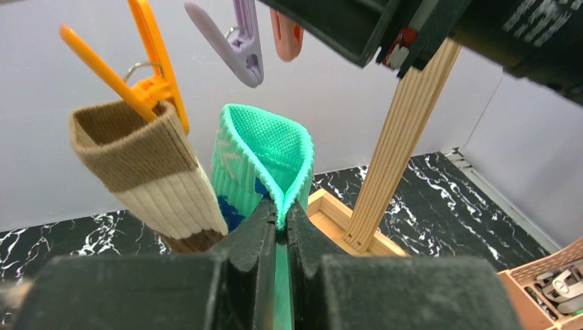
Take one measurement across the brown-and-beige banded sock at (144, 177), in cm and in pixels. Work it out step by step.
True size ≈ 3.8 cm
Opposite edges: (113, 193), (194, 154)
Size in the image = √((194 - 113)² + (193 - 154)²) = 90 px
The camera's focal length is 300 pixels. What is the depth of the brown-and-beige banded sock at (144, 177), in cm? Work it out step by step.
Depth = focal length × true size / size in the image = 300 × 3.8 / 90 = 12.7 cm
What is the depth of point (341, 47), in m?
0.136
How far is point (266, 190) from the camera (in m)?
0.134
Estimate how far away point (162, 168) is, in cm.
12.5
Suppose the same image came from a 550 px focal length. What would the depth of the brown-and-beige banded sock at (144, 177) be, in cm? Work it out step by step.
Depth = focal length × true size / size in the image = 550 × 3.8 / 90 = 23.2 cm
